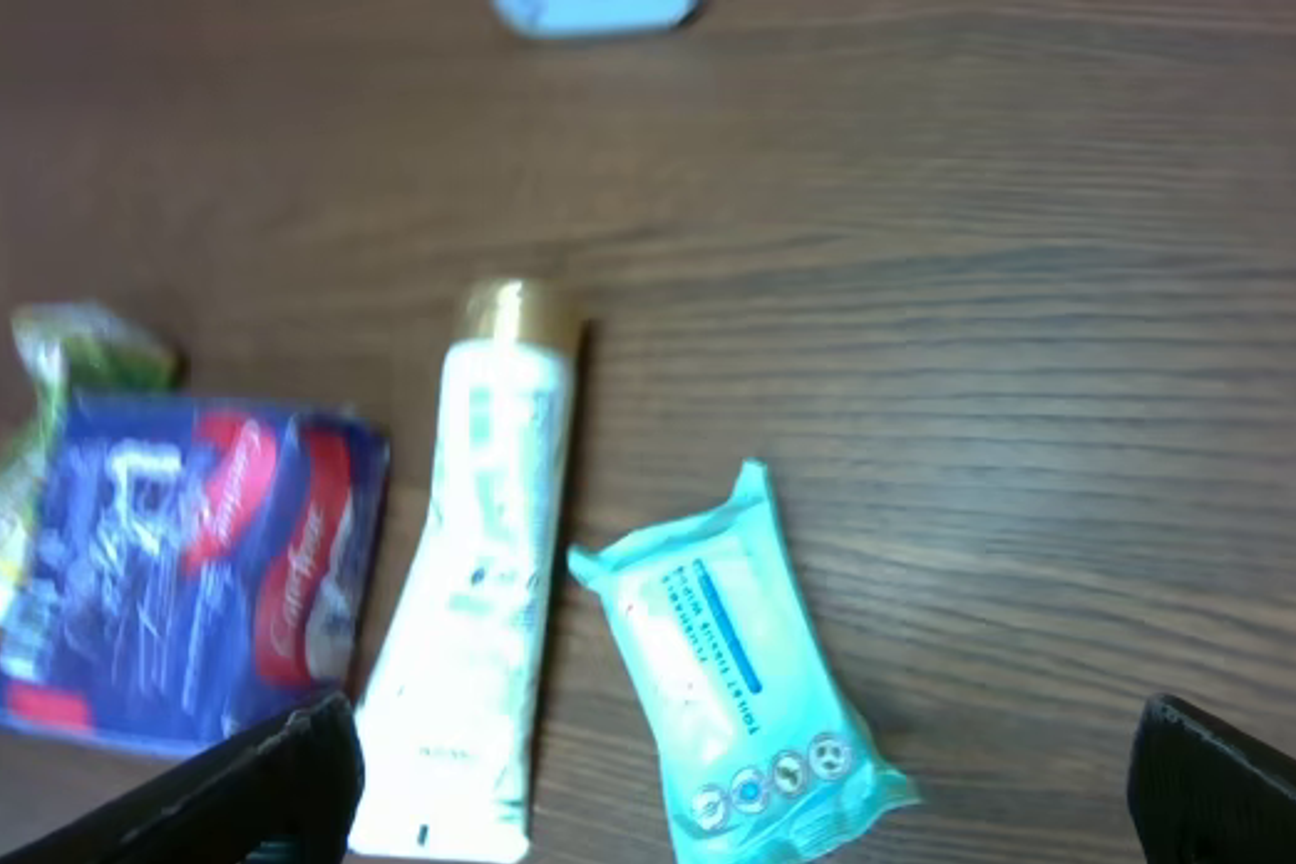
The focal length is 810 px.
If the purple pack should be pushed away from the white tube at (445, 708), do the fingers go on its right or left side in the camera image? Answer: right
To make the purple pack bump the white tube by a sideways shove, should the shove go leftward or rightward, as the camera sees it? Answer: rightward
